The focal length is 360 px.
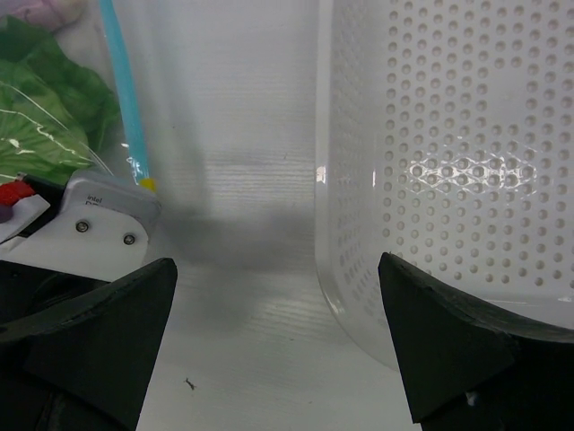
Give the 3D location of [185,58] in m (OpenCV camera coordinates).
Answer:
(-0.095, -0.147, 0.324)

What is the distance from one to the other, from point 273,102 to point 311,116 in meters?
0.036

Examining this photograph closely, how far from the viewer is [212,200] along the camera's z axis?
0.320m

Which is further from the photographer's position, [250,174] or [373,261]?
[250,174]

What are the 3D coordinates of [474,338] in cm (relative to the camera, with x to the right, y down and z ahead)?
(3.9, 2.5, 7.3)

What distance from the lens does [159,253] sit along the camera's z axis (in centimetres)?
33.4

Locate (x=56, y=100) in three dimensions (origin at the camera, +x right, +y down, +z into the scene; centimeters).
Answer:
(-18.7, -9.5, 28.2)

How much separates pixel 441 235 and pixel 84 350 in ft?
0.827

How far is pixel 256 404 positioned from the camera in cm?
31.2

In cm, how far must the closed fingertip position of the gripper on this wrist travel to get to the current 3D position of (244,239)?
16.7

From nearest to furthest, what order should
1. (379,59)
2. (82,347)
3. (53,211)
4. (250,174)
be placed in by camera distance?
(82,347) → (53,211) → (379,59) → (250,174)

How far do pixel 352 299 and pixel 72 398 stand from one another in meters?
0.169

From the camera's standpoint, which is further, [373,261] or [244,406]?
[244,406]

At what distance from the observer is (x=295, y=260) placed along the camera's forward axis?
302 mm

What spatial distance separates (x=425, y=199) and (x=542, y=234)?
8.5 centimetres

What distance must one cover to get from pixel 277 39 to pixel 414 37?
112mm

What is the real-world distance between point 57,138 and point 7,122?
0.116ft

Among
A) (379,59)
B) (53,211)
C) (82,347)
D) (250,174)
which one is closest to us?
(82,347)

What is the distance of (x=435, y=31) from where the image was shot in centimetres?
27.0

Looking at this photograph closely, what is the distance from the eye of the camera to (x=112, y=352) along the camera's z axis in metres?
0.096

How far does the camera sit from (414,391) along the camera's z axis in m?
0.109

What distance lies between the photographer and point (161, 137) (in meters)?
0.331

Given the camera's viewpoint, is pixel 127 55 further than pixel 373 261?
Yes

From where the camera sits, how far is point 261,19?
306mm

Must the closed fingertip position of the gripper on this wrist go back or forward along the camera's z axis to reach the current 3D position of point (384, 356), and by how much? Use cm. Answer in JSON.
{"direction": "forward", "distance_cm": 5.5}

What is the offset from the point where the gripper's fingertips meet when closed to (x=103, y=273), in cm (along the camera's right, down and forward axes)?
(-8.0, 0.6, 1.4)

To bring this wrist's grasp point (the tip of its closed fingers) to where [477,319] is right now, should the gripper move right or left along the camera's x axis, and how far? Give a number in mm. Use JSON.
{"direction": "right", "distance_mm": 48}
